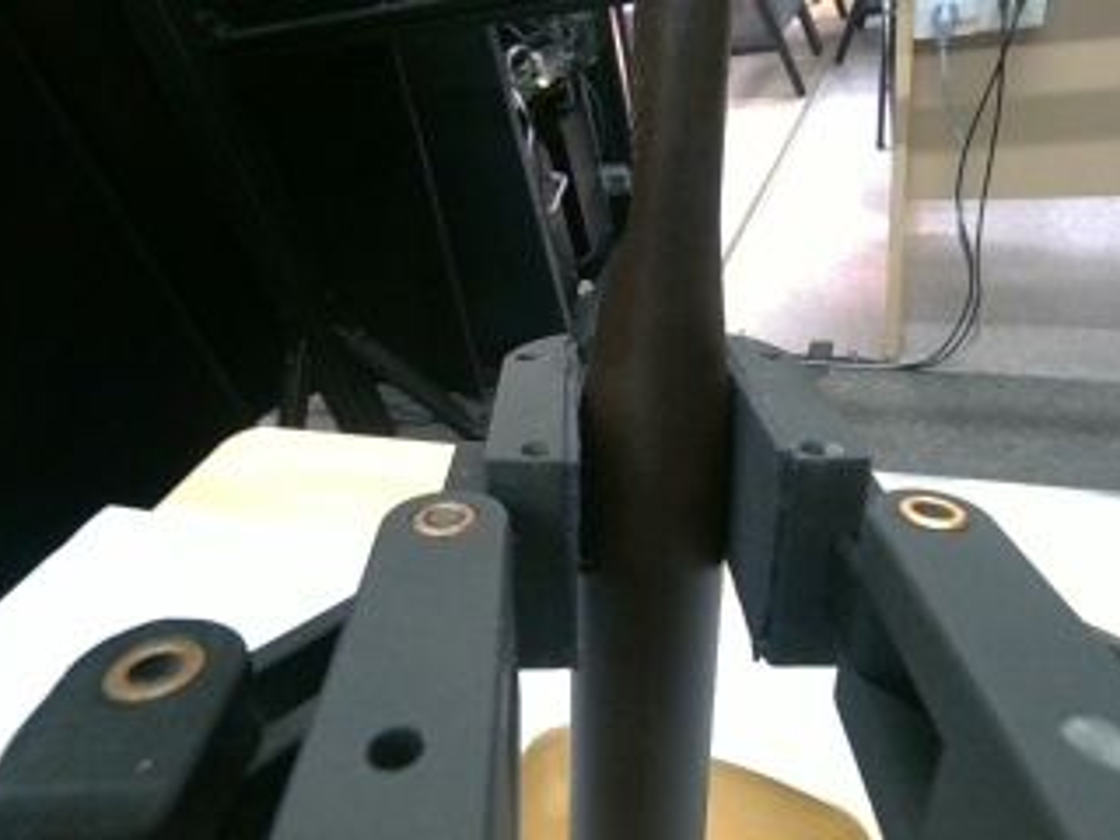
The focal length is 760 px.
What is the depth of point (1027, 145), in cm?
116.9
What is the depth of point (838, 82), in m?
2.88
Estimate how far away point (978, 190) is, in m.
1.23
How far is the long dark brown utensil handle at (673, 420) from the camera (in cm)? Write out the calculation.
Physical size ~ 1.8 cm
Opposite edges: (581, 417), (728, 422)
Apparent size = sqrt((728 - 581)**2 + (422 - 417)**2) = 147 px
Distance from the camera = focal length * physical size / apparent size = 760 * 1.8 / 147 = 9.3 cm
